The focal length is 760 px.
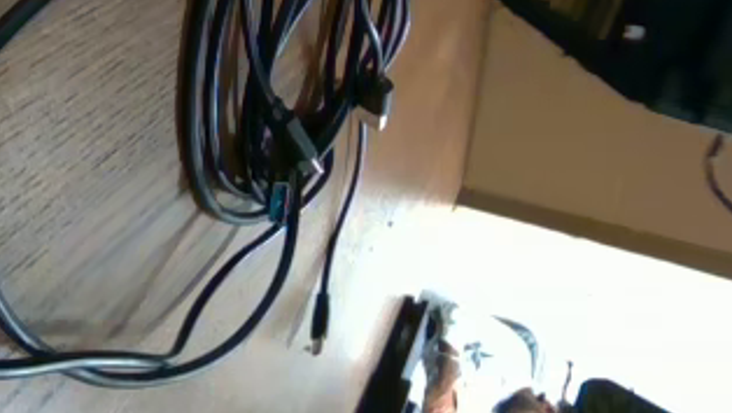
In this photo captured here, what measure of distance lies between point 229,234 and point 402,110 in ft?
0.844

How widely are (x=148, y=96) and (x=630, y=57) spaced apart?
8.40 inches

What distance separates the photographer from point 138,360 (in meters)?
0.185

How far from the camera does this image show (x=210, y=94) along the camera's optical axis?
7.74 inches

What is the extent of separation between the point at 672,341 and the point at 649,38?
2.836 m

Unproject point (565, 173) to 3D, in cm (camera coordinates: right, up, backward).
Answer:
(23.4, 4.2, -98.0)

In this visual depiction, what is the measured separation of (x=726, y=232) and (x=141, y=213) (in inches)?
35.48

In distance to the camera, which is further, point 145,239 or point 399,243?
point 399,243

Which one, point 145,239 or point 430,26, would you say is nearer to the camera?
point 145,239

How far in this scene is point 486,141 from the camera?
98.8 cm

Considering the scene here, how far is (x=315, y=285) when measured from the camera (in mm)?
364

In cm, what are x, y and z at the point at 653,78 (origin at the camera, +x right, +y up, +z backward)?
(10.8, 5.0, -31.3)

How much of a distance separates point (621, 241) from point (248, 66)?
2.798 ft

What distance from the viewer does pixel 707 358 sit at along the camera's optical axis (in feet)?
9.627

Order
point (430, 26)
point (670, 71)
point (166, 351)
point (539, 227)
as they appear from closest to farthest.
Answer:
1. point (166, 351)
2. point (670, 71)
3. point (430, 26)
4. point (539, 227)

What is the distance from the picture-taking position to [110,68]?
15.1 cm

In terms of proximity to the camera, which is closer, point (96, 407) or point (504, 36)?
point (96, 407)

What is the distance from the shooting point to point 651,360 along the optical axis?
2988 millimetres

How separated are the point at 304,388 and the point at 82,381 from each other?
0.231 meters

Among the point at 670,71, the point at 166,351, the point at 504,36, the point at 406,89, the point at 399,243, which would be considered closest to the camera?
the point at 166,351

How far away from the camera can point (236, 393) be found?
284mm

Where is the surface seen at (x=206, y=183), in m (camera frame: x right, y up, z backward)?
(-0.045, 0.006, -0.209)

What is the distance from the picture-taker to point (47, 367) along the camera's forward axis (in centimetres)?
14.5
